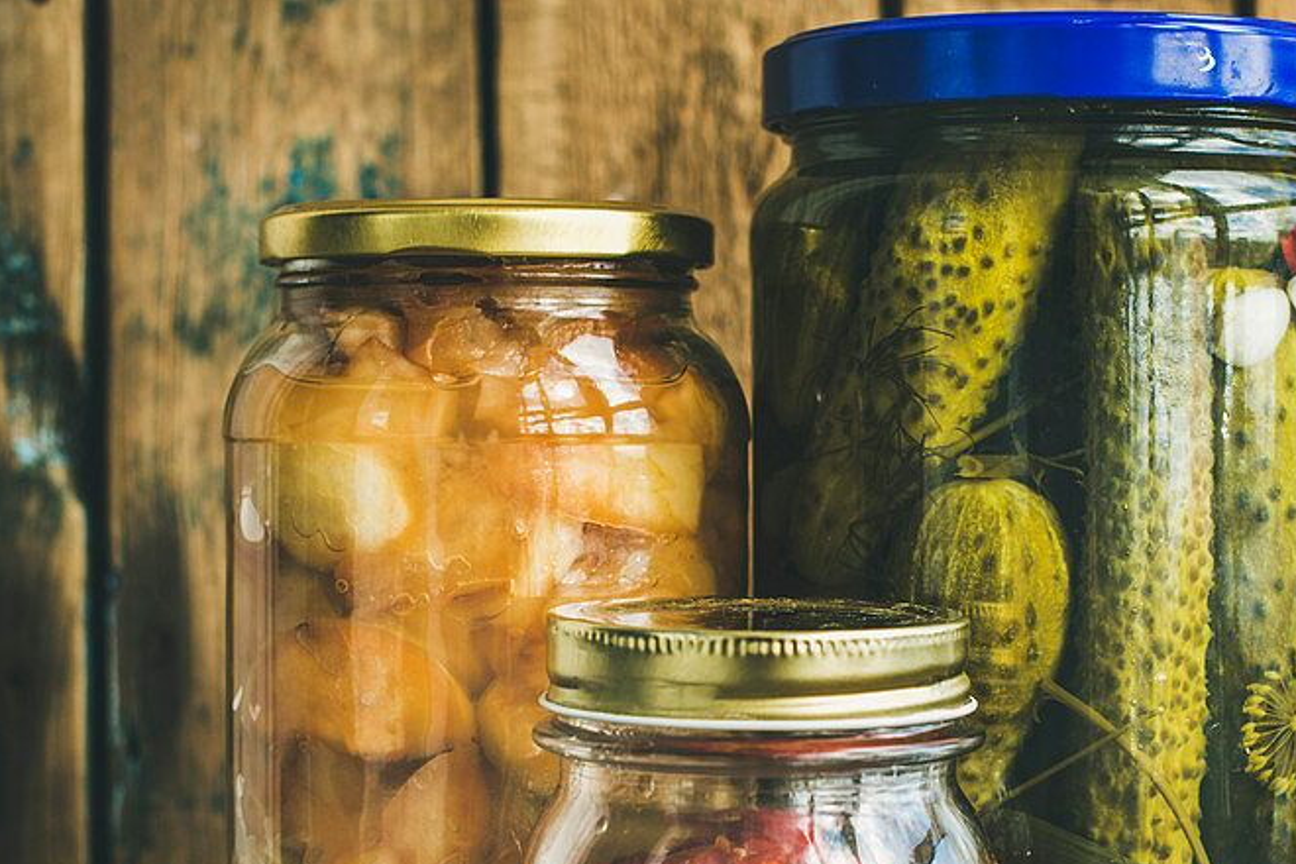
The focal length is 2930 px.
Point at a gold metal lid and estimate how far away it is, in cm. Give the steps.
Pixel: (482, 230)
Edge pixels: (258, 230), (711, 234)
Size in pixels = √((711 - 258)² + (234 - 230)²) = 453 px
Actual size ≈ 8.3 cm
Depth = focal length · actual size / size in pixels = 2930 · 8.3 / 453 = 53.7 cm
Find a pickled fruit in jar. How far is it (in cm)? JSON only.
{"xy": [436, 625], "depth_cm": 53.3}
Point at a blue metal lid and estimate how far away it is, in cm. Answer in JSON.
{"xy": [1063, 63], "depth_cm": 52.3}
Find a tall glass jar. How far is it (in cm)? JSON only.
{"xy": [1098, 480], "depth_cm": 53.0}
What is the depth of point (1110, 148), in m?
0.534
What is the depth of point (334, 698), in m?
0.537
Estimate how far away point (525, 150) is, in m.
0.687
